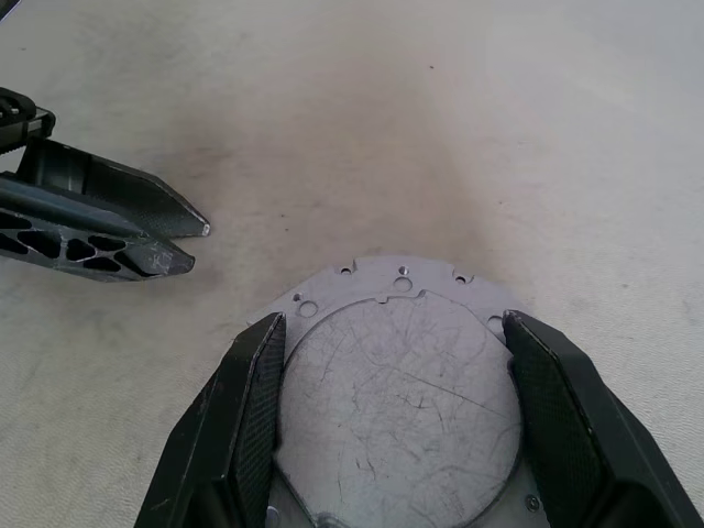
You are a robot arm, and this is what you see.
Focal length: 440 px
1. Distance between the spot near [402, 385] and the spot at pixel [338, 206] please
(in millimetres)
99
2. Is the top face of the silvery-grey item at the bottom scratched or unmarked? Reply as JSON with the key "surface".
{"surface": "scratched"}
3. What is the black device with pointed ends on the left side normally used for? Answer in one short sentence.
It is a robot gripper, used for grasping and moving objects.
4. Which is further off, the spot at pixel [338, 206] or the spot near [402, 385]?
spot at pixel [338, 206]
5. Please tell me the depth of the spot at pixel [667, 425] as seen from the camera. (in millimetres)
113
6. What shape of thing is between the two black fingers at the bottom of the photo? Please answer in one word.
Disc
